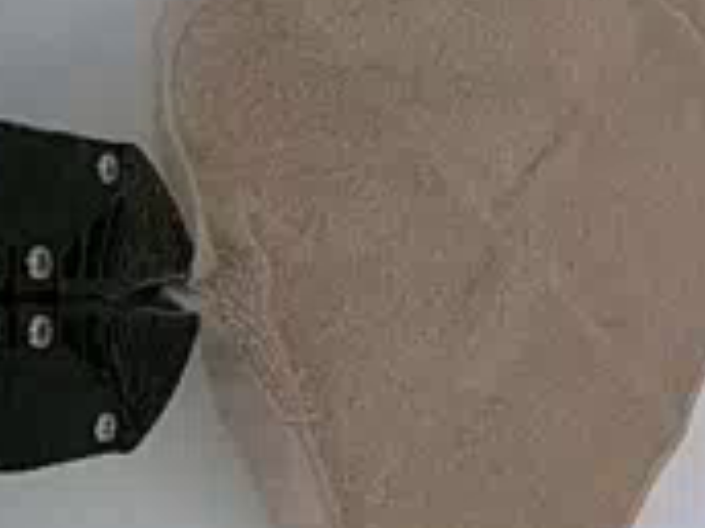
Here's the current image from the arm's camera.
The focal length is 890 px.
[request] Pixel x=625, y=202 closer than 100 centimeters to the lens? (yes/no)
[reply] Yes.
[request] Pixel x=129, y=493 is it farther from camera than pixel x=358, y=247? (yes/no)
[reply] No.
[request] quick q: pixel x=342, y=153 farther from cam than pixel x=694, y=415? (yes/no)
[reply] No.
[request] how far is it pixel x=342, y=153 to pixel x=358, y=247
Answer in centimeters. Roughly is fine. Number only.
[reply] 4
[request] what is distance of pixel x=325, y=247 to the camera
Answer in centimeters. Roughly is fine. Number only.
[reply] 34
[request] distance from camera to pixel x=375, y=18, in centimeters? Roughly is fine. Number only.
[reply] 36
